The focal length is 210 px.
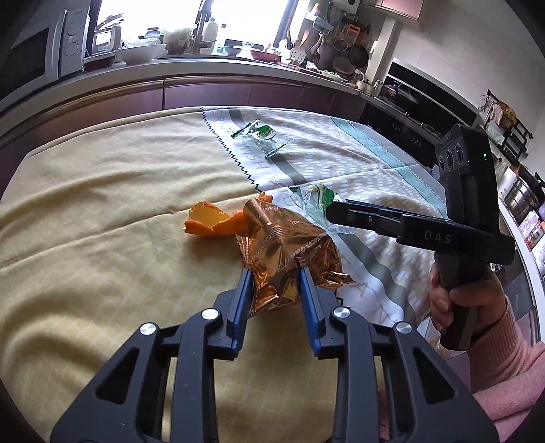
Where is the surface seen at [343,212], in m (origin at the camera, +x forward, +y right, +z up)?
(0.169, 0.057, 0.007)

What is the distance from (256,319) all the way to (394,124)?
1.637 metres

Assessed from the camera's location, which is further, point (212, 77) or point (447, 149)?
point (212, 77)

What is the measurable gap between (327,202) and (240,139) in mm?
181

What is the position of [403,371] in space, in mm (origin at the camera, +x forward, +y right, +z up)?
(44, 41, -48)

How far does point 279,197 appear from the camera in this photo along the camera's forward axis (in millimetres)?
229

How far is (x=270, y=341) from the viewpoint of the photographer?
0.402 ft

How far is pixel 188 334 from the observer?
6.3cm

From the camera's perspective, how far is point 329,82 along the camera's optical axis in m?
0.966

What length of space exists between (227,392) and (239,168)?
9.07 inches

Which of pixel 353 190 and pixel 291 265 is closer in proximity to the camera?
pixel 291 265

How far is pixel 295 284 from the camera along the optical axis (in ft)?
0.380

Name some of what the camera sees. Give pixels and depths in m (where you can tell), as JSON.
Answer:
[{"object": "kitchen counter", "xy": [191, 67], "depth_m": 0.463}, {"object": "orange peel", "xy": [211, 222], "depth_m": 0.162}, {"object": "tablecloth", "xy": [102, 211], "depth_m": 0.149}, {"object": "pink sleeve", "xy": [504, 341]}, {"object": "crumpled copper foil wrapper", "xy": [289, 248], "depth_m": 0.120}, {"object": "cow wrapper", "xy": [318, 196]}]

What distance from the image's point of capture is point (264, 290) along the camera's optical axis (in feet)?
0.367

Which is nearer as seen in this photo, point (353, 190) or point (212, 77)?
point (353, 190)

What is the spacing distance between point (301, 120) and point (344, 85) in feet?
3.363

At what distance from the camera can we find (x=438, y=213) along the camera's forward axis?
32.6 cm

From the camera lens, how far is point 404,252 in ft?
0.718
